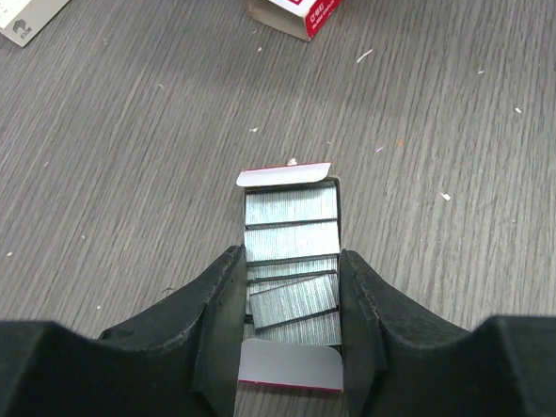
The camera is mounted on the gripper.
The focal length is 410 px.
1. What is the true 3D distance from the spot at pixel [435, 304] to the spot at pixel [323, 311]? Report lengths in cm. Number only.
4.2
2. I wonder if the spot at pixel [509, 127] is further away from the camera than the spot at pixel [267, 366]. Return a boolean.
true
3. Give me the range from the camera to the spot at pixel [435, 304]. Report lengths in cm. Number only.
14.3
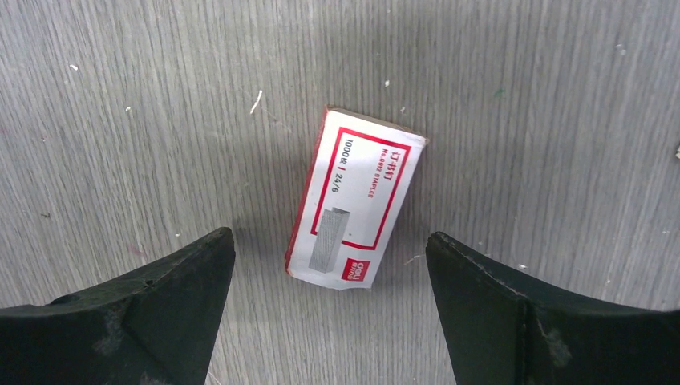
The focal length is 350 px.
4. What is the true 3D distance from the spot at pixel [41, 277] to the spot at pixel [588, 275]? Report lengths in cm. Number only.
25.6
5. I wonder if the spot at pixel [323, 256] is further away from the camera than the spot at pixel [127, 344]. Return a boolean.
true
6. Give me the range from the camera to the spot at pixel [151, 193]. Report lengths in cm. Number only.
14.8
